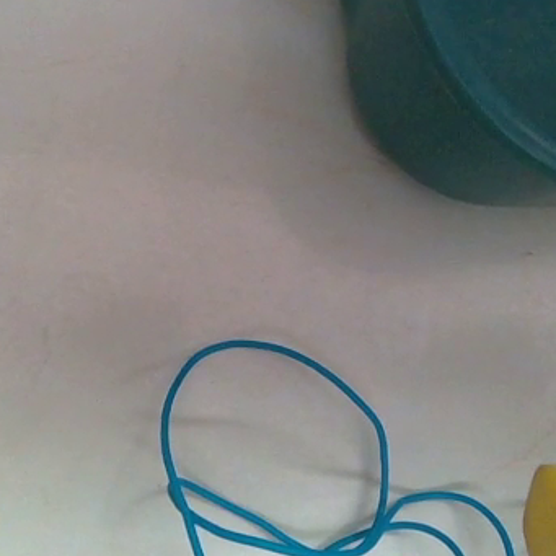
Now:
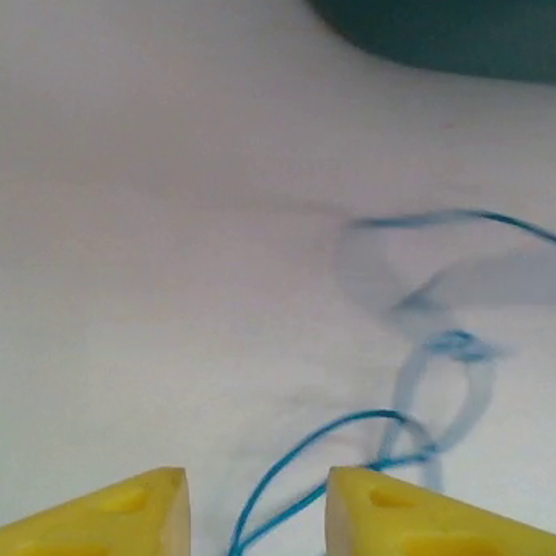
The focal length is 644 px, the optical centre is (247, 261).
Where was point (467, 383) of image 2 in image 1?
hidden
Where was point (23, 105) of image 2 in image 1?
[73, 288]
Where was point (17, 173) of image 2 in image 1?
[69, 359]
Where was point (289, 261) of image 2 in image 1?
[346, 423]
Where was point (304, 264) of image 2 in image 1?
[362, 425]
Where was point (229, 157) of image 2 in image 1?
[281, 318]
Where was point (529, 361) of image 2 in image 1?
out of view
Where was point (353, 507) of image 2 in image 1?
on the gripper
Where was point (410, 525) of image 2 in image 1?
on the gripper
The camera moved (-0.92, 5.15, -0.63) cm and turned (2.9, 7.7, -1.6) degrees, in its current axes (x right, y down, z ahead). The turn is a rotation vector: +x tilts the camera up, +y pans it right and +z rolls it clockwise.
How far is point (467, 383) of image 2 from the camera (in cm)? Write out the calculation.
In image 1: hidden, so can't triangulate
Depth: about 18.7 cm
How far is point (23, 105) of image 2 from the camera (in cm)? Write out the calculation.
In image 1: (73, 288)
Lens distortion: small
Corrected for the turn = (73, 288) rotated by (-2.9, -7.7, 1.6) degrees = (-26, 316)
Disparity in y = 316 - 105 = 211 px
Pixels from centre = 316 - 261 = 55 px
Depth = (focal length * move down - pixels from centre * move ahead) / disparity = (644 * 5.15 - 55 * (-0.63)) / 211 = (3316.6 - (-34.65)) / 211 = 3351.25 / 211 = 15.9 cm
